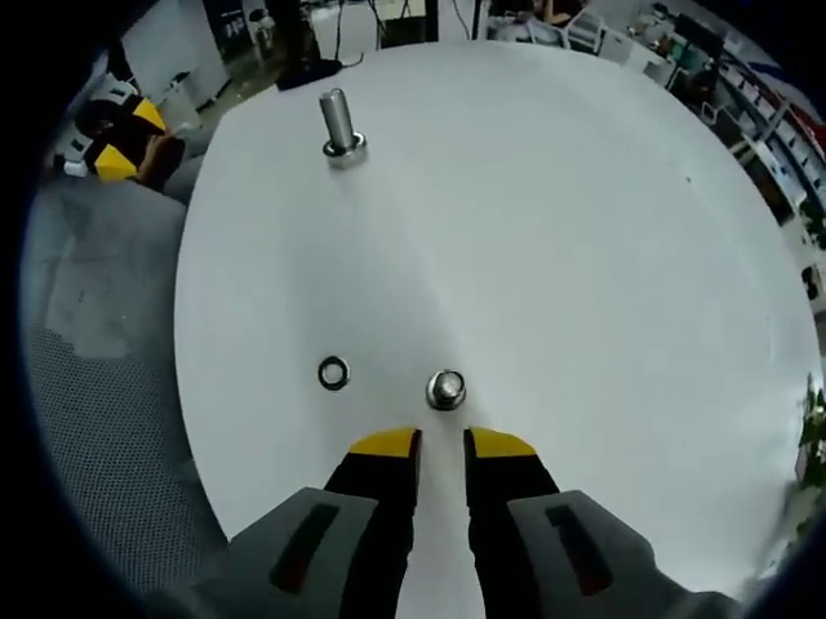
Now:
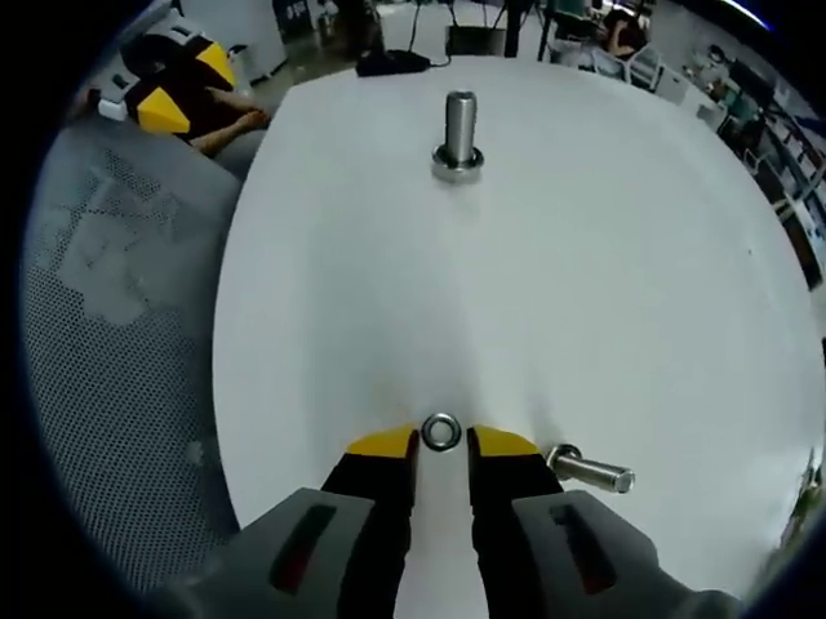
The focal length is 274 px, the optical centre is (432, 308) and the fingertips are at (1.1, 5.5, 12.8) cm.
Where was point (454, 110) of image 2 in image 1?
[329, 107]
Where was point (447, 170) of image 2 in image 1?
[335, 158]
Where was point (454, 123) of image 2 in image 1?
[332, 117]
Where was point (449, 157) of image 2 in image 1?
[337, 147]
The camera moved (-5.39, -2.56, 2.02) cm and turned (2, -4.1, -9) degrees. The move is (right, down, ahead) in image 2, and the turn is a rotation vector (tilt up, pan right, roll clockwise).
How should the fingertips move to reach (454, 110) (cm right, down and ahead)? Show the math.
Same point in image 1: (329, 107)
Lens distortion: too large to triangulate
Estimated depth ≈ 13.3 cm
Right of the camera ≈ 1.4 cm
Down from the camera ≈ -12.0 cm
From the fingertips = (right, down, depth) − fingertips = (1.4, -12.0, 13.3) − (1.1, 5.5, 12.8) = (0.3, -17.5, 0.5) cm
Between the fingers? no
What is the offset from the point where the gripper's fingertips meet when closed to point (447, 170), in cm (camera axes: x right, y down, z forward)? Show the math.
Same point in image 1: (335, 158)
Lens distortion: too large to triangulate
Estimated depth ≈ 17.3 cm
Right of the camera ≈ 1.0 cm
Down from the camera ≈ -9.6 cm
From the fingertips = (right, down, depth) − fingertips = (1.0, -9.6, 17.3) − (1.1, 5.5, 12.8) = (-0.1, -15.1, 4.5) cm
Between the fingers? no
